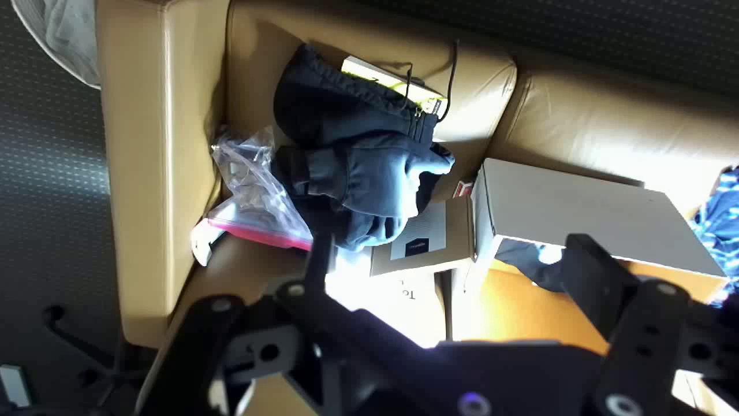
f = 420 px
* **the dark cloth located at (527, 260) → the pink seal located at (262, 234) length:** 0.593 m
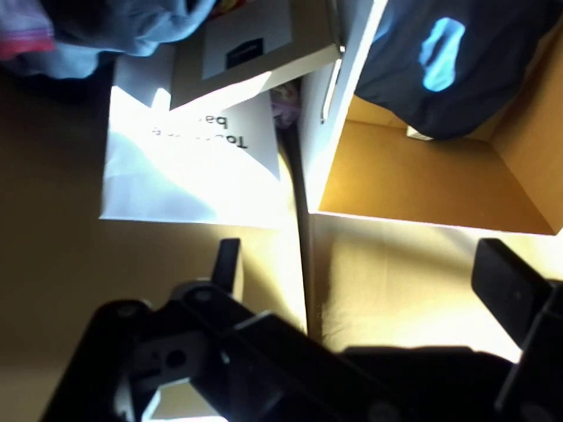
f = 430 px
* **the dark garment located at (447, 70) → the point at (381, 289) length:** 0.325 m
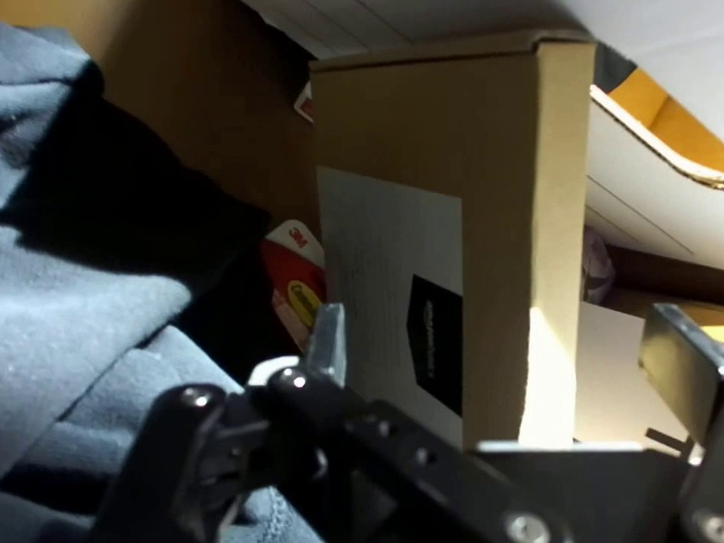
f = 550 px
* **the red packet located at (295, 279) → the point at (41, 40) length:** 0.167 m
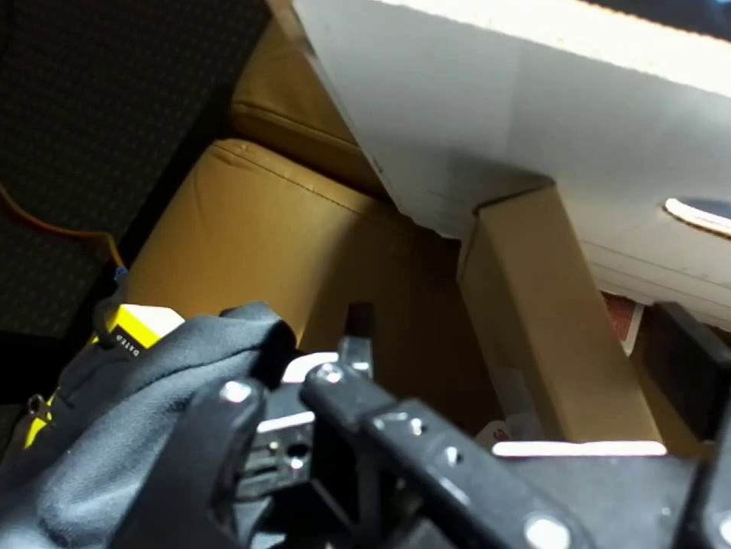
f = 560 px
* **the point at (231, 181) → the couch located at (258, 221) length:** 0.043 m
